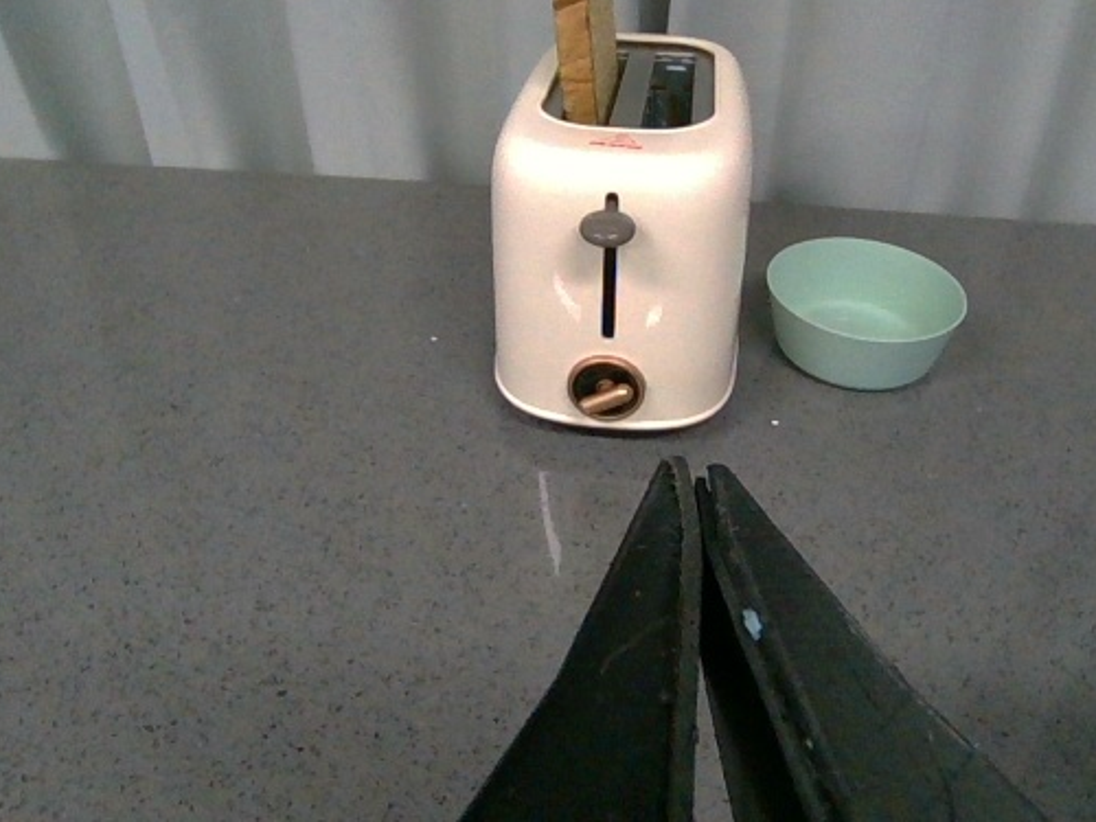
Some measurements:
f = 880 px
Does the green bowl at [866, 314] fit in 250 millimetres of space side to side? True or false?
true

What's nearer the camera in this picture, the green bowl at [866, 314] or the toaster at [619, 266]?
the toaster

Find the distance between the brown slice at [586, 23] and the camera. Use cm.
43.3 centimetres

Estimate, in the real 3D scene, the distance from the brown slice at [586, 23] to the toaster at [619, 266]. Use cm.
12.6 centimetres

